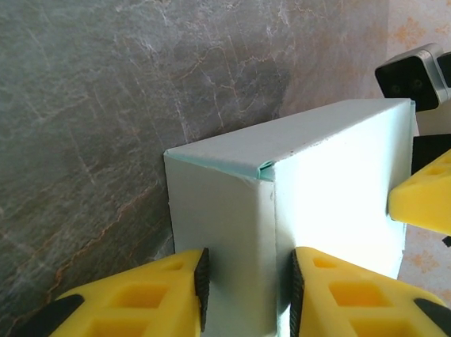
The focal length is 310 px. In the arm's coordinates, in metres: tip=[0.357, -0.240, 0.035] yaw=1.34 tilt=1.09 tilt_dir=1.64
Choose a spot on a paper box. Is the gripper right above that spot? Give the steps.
Paper box: pixel (303, 179)
Where the gripper would land: (177, 243)
Error right in the picture ≈ 0.009 m
Error up in the picture ≈ 0.026 m
Picture right, in the arm's axes = (cos(yaw), sin(yaw)) = (cos(1.34), sin(1.34)) = (0.229, 0.973)
Picture up, in the arm's axes = (-sin(yaw), cos(yaw)) = (-0.973, 0.229)
Move = error right × picture right + error up × picture up = 0.009 × (0.229, 0.973) + 0.026 × (-0.973, 0.229) = (-0.023, 0.015) m
Target = tip + move = (0.357, -0.240) + (-0.023, 0.015) = (0.334, -0.225) m
Distance to move = √((-0.023)² + 0.015²) = 0.027 m
Lined up (within 0.02 m)? 0.027 ≥ 0.02, so no
